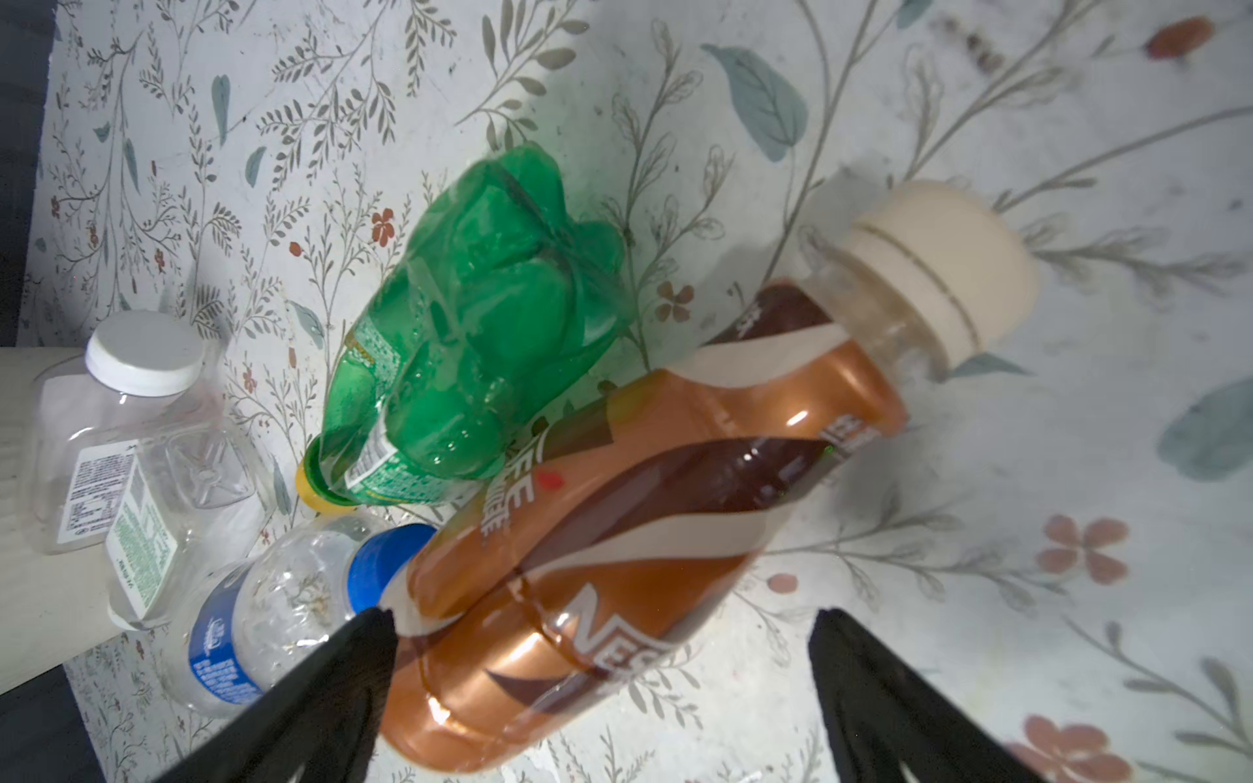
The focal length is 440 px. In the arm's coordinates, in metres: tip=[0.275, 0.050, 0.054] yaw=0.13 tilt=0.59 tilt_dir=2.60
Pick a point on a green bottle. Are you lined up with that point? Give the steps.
Green bottle: pixel (498, 311)
Where the gripper would land: (610, 633)
Error right in the image ≈ -0.027 m
Error up in the image ≈ 0.065 m
Image right, in the arm's axes = (cos(yaw), sin(yaw)) = (cos(0.13), sin(0.13)) = (0.992, 0.130)
Image up, in the arm's axes = (-sin(yaw), cos(yaw)) = (-0.130, 0.992)
Move = error right * image right + error up * image up = -0.027 * (0.992, 0.130) + 0.065 * (-0.130, 0.992) = (-0.035, 0.061) m
Goal = tip + move = (0.275, 0.050) + (-0.035, 0.061) = (0.240, 0.111) m
Length of the move = sqrt((-0.035)^2 + 0.061^2) = 0.070 m
Lined up (within 0.02 m)? 0.070 >= 0.02, so no
